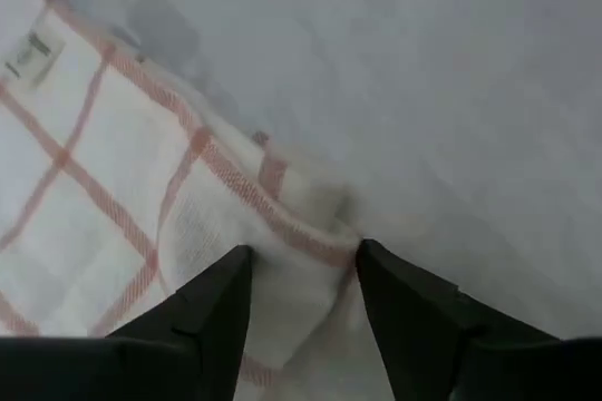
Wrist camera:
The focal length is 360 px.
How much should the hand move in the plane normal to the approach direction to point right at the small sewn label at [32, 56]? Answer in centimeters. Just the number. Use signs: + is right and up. -11.7, 6.3
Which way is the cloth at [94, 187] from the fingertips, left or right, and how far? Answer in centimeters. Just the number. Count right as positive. -7.9
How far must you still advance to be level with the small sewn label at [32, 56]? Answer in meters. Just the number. 0.072
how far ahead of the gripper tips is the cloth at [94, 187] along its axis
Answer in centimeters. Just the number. 3.2
